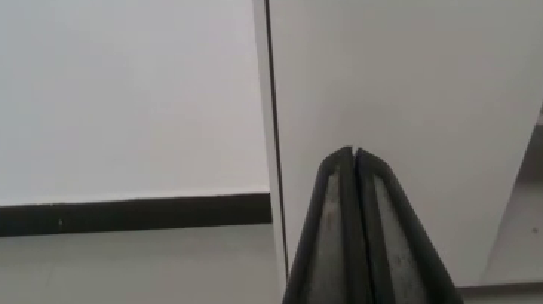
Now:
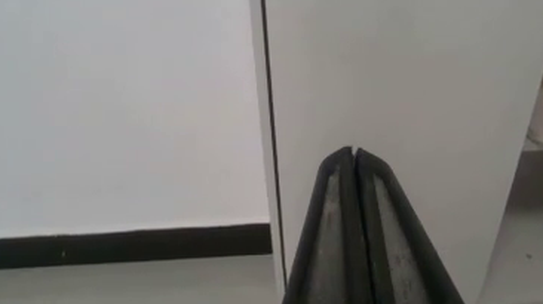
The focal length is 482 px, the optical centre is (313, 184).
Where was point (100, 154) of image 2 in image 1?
[94, 122]
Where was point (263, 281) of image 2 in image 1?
[265, 251]
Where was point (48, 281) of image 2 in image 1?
[45, 249]
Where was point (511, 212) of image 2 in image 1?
[518, 188]
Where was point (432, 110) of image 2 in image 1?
[442, 83]
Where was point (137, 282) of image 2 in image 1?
[135, 252]
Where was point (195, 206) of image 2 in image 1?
[193, 176]
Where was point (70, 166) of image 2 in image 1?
[64, 134]
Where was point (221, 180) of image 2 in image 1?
[220, 149]
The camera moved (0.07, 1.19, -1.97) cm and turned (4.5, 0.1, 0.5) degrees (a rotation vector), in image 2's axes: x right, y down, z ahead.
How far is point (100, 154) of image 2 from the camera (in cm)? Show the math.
Match in image 1: (94, 122)
Lens distortion: small
With the camera's turn undone = (94, 122) rotated by (-4.5, -0.1, -0.5) degrees = (94, 162)
Shift in y = 162 − 154 = 8 px, too small to triangulate
Depth ≈ 70.5 cm
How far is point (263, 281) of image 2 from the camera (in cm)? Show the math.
Match in image 1: (265, 251)
Lens distortion: small
With the camera's turn undone = (265, 251) rotated by (-4.5, -0.1, -0.5) degrees = (264, 291)
Shift in y = 291 − 281 = 10 px
Pixels from centre = 291 − 184 = 107 px
Depth = (focal length × move down − pixels from centre × move ahead) ÷ shift = (482 × 1.19 − 107 × (-1.97)) ÷ 10 = (573.58 − (-210.79)) ÷ 10 = 784.37 ÷ 10 = 78.4 cm
